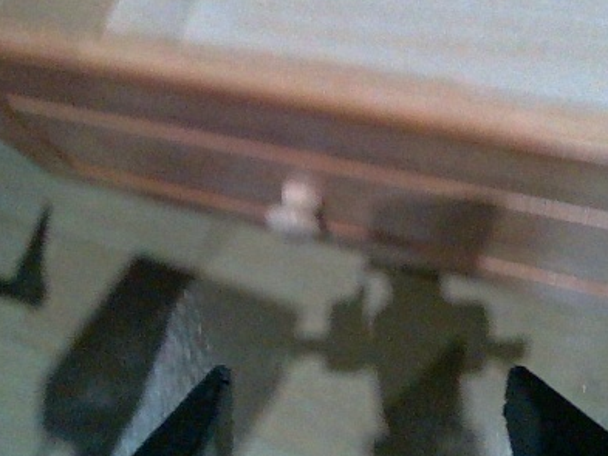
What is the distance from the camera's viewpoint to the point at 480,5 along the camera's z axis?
0.313 m

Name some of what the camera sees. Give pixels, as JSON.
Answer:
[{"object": "knob", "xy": [299, 204]}]

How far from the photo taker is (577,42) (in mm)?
293

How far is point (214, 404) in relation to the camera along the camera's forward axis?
0.087m

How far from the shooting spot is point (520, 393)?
0.093m

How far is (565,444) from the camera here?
0.257 ft

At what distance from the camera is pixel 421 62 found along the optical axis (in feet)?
1.012

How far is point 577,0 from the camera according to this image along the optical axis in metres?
0.301

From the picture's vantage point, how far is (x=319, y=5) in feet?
1.103
